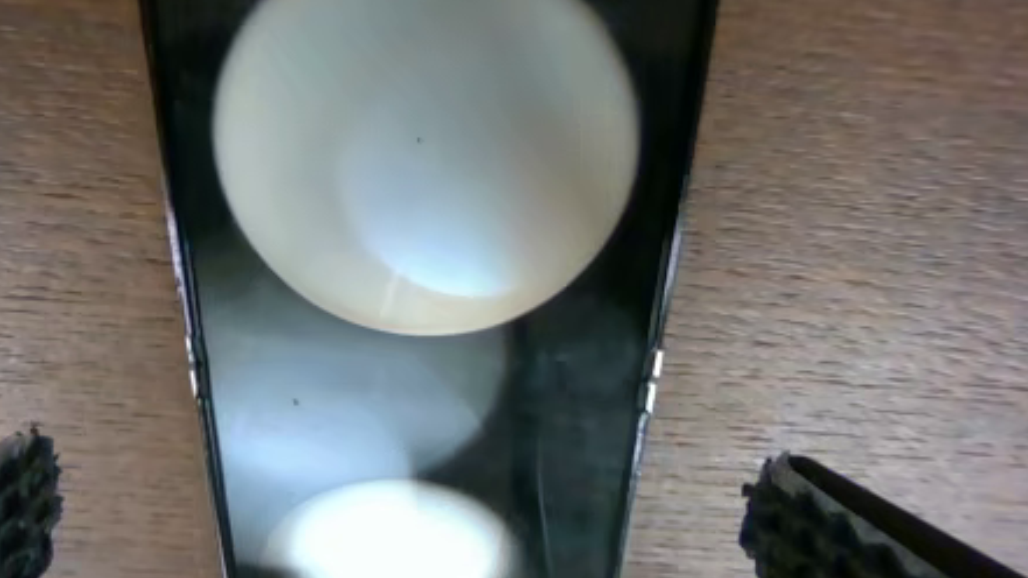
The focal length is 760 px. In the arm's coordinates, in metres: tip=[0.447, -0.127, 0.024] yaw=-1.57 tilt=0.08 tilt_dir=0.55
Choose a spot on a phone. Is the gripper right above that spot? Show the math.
Phone: at (378, 430)
Where the gripper would land: (419, 381)
Gap right in the image ≈ -0.006 m
Gap up in the image ≈ -0.010 m
Image right, in the arm's axes = (cos(yaw), sin(yaw)) = (cos(-1.57), sin(-1.57)) = (0.001, -1.000)
Image up, in the arm's axes = (-sin(yaw), cos(yaw)) = (1.000, 0.001)
Move = gap right * image right + gap up * image up = -0.006 * (0.001, -1.000) + (-0.010) * (1.000, 0.001) = (-0.010, 0.006) m
Target = tip + move = (0.447, -0.127) + (-0.010, 0.006) = (0.437, -0.121) m
Distance to move = sqrt((-0.010)^2 + 0.006^2) = 0.012 m
Lined up (within 0.02 m)? 0.012 < 0.02, so yes
